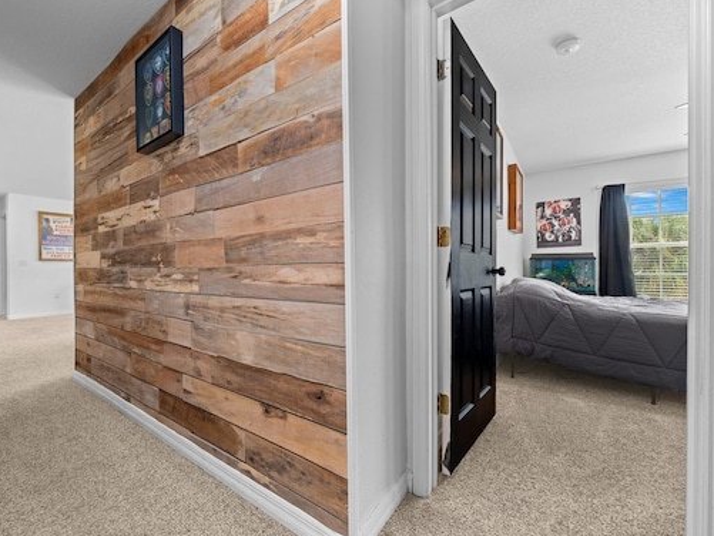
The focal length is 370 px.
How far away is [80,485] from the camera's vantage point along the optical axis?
146cm

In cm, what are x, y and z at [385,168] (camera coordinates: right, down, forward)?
(10, -35, 132)

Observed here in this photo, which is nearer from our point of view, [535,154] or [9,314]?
[535,154]

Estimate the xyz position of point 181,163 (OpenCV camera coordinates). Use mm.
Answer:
(-826, -492, 1706)

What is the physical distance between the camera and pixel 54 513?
129 centimetres

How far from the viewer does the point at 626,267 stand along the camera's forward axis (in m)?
5.05

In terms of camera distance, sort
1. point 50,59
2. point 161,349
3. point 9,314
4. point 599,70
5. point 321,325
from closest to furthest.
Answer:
point 321,325
point 161,349
point 50,59
point 599,70
point 9,314

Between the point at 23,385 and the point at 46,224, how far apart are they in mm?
5310

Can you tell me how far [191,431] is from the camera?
167 cm

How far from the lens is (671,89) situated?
307 centimetres

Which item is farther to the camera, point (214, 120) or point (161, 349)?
point (161, 349)

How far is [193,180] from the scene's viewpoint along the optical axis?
5.40 ft

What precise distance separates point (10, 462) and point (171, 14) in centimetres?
225

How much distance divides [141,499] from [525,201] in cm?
580

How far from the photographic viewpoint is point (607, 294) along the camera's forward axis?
16.7 feet

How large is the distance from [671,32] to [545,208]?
11.5 feet

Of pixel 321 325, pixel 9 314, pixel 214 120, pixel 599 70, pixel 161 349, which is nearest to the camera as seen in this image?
pixel 321 325

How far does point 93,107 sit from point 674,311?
4285 mm

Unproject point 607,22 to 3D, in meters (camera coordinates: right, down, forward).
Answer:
(1.45, -1.43, 2.19)

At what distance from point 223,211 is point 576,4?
2.18m

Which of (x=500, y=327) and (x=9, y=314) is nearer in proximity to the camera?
(x=500, y=327)

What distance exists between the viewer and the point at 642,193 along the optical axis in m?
5.09

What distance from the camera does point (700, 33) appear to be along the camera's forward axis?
2.89 ft
